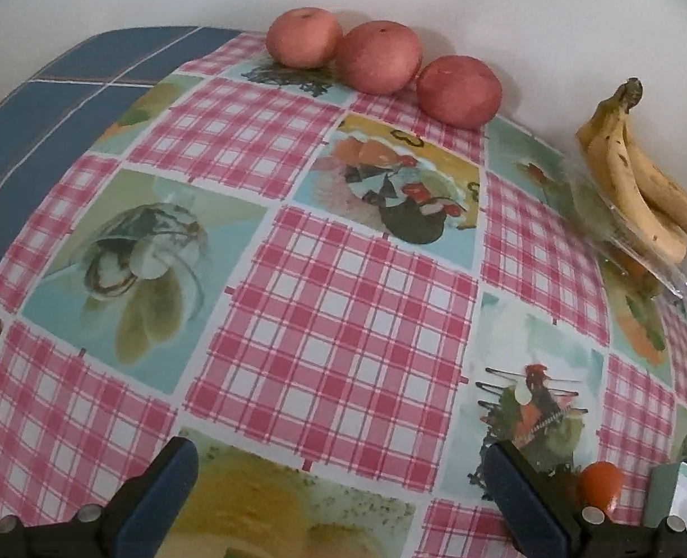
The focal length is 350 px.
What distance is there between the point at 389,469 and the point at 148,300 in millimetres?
142

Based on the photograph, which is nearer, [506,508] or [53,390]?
[506,508]

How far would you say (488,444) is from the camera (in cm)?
15.2

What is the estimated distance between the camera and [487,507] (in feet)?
0.441

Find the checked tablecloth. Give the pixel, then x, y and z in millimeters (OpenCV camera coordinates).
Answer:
(332, 309), at (-5, 15, 169)

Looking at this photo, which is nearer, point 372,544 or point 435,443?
point 372,544

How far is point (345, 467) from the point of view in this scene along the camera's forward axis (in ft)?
0.440

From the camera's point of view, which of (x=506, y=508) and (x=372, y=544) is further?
(x=372, y=544)

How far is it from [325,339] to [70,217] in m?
0.179

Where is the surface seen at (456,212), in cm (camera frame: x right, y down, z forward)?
(7.5, -4.6, 22.1)

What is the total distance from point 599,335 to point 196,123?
1.087 feet

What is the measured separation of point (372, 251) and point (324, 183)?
55 millimetres

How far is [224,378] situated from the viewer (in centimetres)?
14.3

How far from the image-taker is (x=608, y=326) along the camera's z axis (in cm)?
20.7

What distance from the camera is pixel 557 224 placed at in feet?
0.832

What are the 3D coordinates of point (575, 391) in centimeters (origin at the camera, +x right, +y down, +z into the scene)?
(15.0, 6.5, 17.7)

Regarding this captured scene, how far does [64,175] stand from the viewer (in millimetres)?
181

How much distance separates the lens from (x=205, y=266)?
16.7 cm
